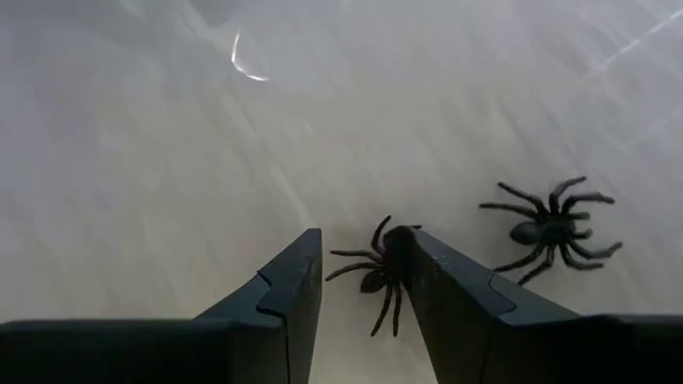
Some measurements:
How far away from the fingertips is the spider at 549,233?
Distance from the fingertips to the spider at 549,233: 4.9 cm.
